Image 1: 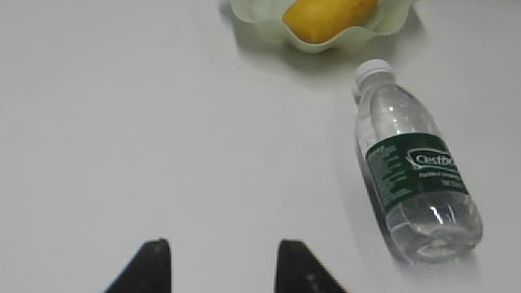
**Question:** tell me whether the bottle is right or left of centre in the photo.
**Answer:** right

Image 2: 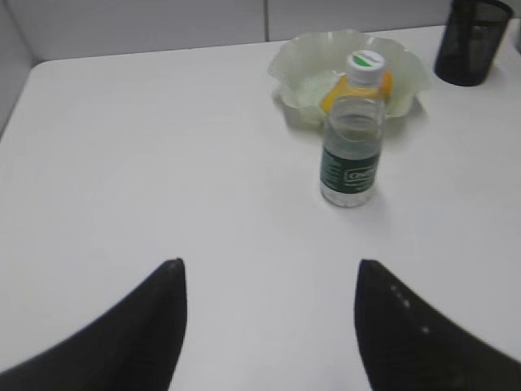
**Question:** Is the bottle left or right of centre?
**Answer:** right

